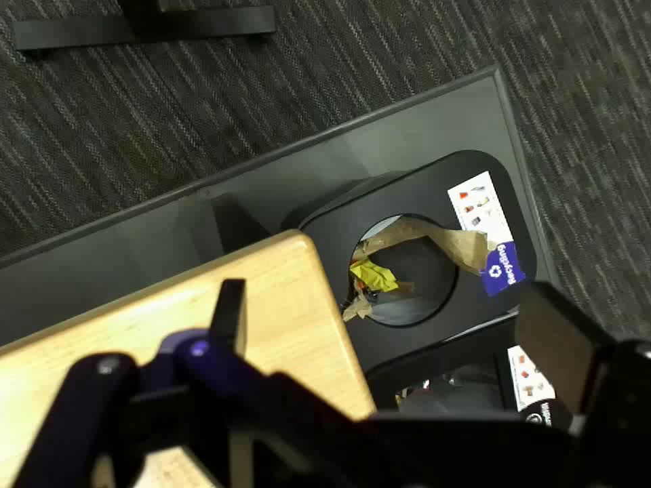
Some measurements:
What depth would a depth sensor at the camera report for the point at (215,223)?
1.293 m
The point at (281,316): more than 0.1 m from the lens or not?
yes
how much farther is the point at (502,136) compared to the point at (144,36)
0.315 m
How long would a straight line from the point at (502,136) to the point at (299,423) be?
1.511 m
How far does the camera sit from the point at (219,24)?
1.181 m
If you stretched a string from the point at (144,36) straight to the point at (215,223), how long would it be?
0.480 m
